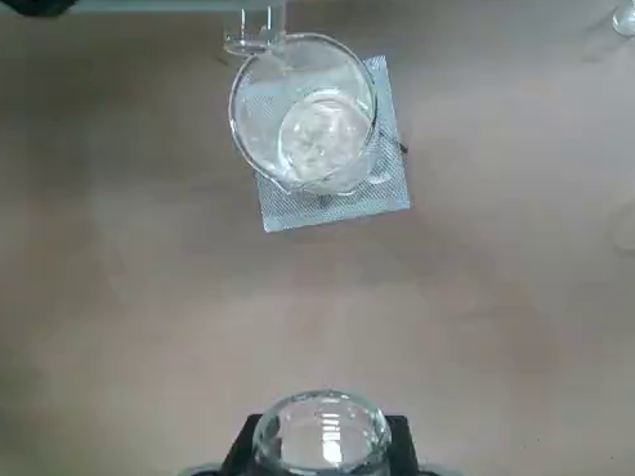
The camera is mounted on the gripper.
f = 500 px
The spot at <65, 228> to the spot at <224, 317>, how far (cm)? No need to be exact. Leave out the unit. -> 22
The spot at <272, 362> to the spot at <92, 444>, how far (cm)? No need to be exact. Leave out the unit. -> 25
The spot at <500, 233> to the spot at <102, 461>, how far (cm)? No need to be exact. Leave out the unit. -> 54
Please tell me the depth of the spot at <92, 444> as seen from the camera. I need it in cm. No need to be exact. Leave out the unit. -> 62
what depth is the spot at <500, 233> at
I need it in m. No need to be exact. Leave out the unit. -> 0.53
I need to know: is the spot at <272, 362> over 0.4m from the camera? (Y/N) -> Y
